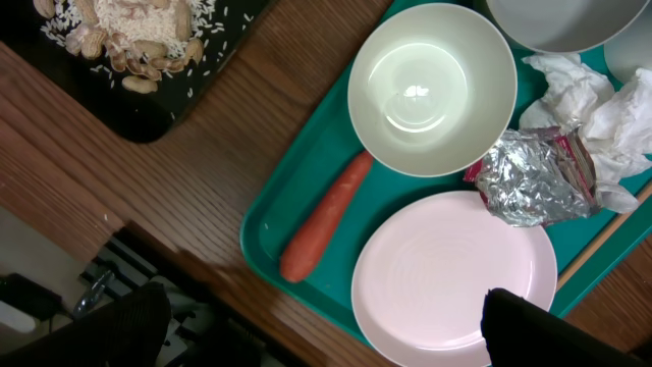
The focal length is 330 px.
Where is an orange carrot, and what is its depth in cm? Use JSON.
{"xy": [309, 244], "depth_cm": 28.1}
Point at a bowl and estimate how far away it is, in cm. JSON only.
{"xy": [433, 80], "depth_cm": 27.1}
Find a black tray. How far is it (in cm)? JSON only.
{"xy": [141, 116], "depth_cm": 27.9}
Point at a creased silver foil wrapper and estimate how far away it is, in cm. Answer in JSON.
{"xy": [533, 198], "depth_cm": 25.3}
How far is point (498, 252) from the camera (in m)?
0.31
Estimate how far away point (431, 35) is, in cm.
25.2
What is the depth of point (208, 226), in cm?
30.8
